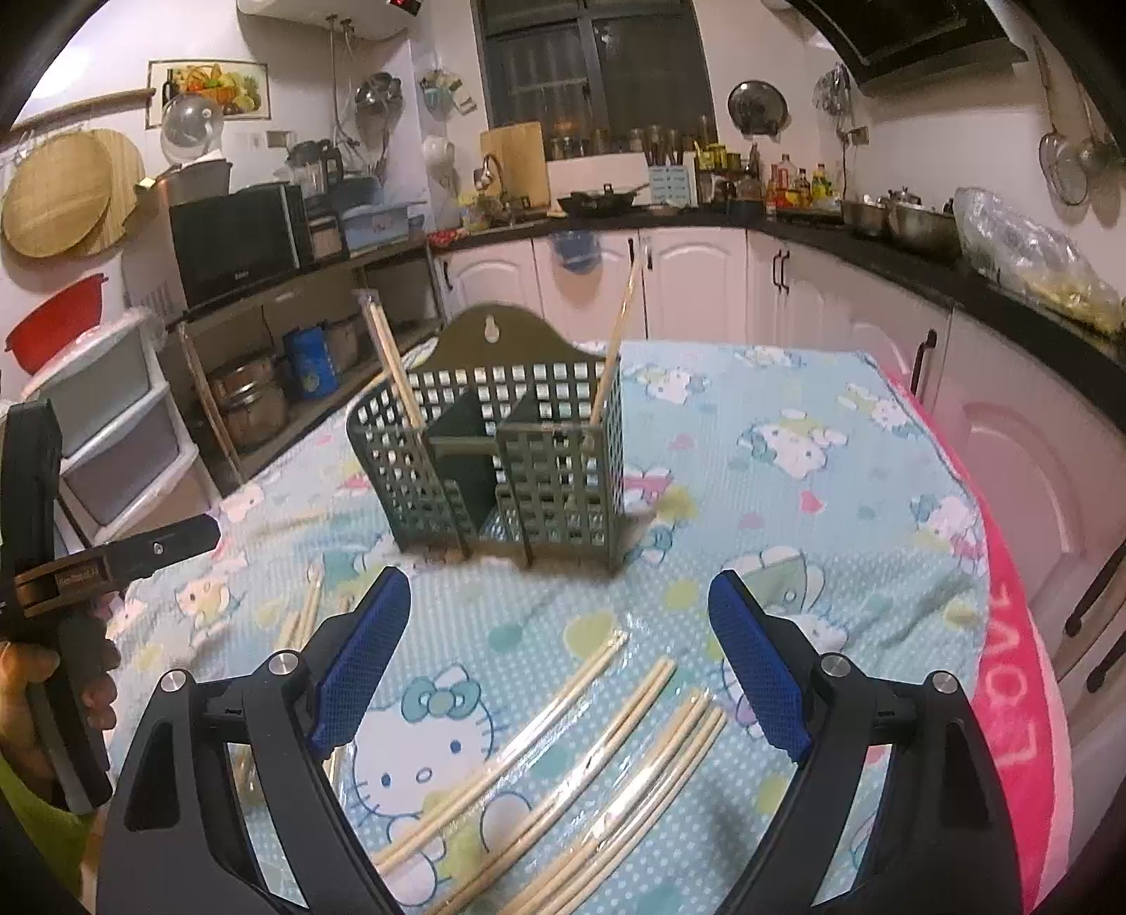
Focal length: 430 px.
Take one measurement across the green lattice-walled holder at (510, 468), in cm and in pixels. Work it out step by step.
True span ≈ 17.4 cm
Edges: (479, 551), (497, 304)
Apparent span = √((497 - 479)² + (551 - 304)²) = 248 px
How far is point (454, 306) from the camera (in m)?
1.715
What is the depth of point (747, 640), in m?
0.087
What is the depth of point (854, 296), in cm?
62.6
